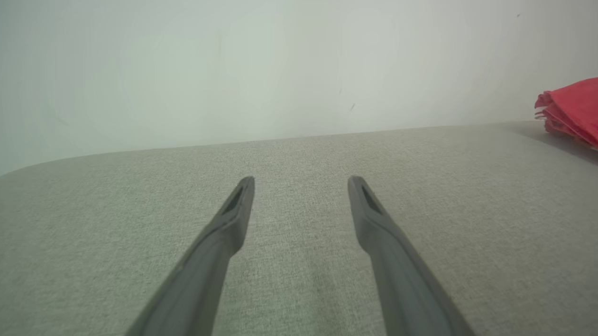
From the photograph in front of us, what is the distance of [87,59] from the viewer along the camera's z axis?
15.20 inches

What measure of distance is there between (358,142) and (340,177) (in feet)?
0.380

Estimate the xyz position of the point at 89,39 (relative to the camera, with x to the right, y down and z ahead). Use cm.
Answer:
(-35.6, -21.9, 37.5)

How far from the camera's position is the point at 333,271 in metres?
0.152

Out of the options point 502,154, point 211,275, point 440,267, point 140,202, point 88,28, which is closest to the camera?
point 211,275

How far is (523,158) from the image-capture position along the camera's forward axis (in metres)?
0.292

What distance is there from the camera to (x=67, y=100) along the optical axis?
406 millimetres

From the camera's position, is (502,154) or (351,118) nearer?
(502,154)

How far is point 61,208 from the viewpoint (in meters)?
0.208

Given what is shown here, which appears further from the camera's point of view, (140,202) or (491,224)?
(140,202)

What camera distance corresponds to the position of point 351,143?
338mm

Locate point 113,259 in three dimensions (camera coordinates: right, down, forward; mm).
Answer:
(-135, 66, 157)

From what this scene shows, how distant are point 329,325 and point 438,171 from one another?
0.694 ft

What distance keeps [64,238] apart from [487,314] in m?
0.311

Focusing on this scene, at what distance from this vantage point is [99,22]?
368 millimetres

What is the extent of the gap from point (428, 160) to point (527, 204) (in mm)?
104

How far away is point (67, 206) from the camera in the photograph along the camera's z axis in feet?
0.686

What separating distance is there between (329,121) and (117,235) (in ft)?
1.472

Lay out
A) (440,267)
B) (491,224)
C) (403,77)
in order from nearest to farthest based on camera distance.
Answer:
1. (440,267)
2. (491,224)
3. (403,77)

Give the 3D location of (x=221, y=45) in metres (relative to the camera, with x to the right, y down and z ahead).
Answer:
(-0.142, -0.225, 0.422)

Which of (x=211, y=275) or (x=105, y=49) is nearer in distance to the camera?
(x=211, y=275)

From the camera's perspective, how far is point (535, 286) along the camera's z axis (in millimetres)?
142

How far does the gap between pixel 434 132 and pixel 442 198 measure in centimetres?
21.3
